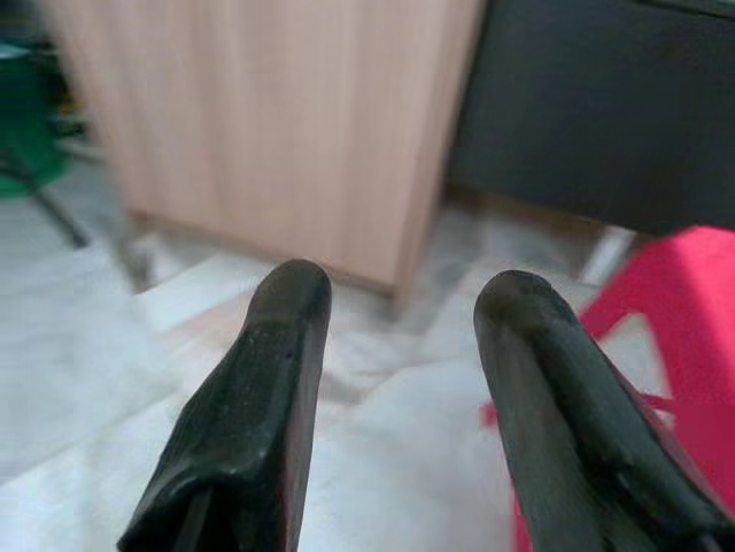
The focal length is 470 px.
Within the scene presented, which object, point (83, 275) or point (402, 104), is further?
point (83, 275)

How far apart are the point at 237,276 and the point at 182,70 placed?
0.388 meters

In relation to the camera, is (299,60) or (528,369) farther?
(299,60)

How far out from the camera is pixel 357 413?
2.440 ft

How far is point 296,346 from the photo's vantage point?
70mm

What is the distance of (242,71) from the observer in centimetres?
62.6

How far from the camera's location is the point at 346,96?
0.607 m

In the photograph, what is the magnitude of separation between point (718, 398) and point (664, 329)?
0.284ft

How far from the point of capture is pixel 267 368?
0.210ft

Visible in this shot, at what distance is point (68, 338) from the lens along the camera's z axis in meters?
0.789

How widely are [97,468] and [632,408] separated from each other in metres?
0.760

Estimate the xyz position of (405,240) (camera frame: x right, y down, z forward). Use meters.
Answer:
(0.054, -0.053, 0.746)

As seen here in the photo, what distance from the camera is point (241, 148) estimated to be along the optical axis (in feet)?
2.348

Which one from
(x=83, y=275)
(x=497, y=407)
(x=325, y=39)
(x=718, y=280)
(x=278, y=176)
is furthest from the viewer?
(x=83, y=275)

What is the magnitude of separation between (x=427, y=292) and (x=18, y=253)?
2.620 feet

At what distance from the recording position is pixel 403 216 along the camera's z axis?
0.714 meters

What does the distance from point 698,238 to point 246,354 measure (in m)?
0.481

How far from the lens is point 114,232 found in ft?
3.119

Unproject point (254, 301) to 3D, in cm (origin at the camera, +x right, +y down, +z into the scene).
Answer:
(-2.3, 0.5, 9.0)

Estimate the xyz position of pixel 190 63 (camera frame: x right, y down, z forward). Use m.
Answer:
(-0.253, -0.291, 0.640)

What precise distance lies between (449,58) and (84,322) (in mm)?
735

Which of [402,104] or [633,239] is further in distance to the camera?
[633,239]

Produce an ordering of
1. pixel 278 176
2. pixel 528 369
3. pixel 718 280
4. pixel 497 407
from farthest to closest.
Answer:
pixel 278 176
pixel 718 280
pixel 497 407
pixel 528 369
